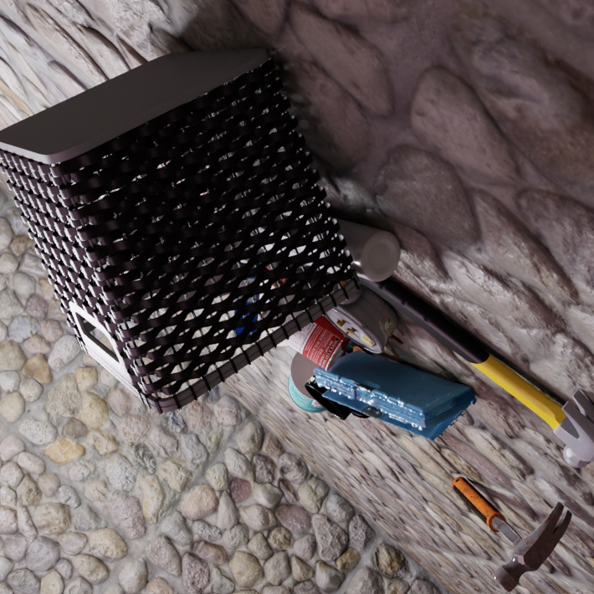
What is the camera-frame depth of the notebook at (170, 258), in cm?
116.6
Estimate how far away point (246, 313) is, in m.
1.05
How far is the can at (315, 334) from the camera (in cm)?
108.5
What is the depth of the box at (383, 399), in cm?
104.3
